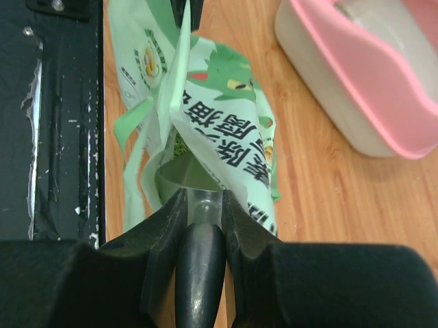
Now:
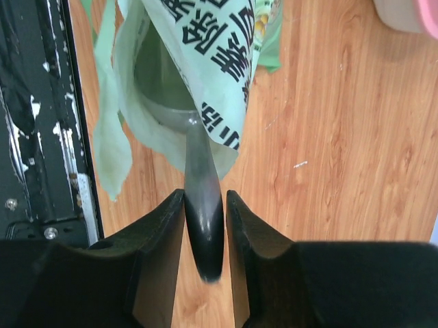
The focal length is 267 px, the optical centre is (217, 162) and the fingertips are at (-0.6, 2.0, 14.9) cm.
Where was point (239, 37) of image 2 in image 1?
[260, 157]
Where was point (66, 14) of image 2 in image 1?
[101, 168]
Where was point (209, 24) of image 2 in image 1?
[235, 148]
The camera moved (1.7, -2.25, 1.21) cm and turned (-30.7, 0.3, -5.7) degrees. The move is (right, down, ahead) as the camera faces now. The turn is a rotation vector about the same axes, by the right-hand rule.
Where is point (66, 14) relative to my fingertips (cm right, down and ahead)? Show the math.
Match in image 1: (101, 168)
Lens distortion: small, but the point shifts too little to triangulate reliably
Estimated depth ≈ 25.5 cm
Right of the camera ≈ -14.6 cm
Down from the camera ≈ -14.3 cm
Offset = (right, down, depth) − fingertips = (-14.6, -14.3, 25.5) − (-0.6, 2.0, 14.9) = (-14.0, -16.3, 10.6) cm
If I closed now, would that point be between the fingertips? no
